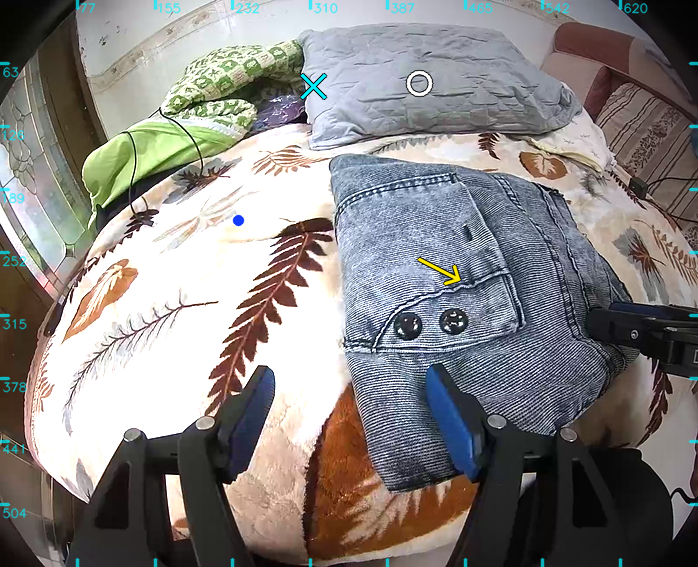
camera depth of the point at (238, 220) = 291 mm.
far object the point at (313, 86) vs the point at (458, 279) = The point at (313, 86).
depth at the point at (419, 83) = 379 mm.
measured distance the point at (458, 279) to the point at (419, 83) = 483 mm.
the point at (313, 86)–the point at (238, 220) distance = 388 mm.
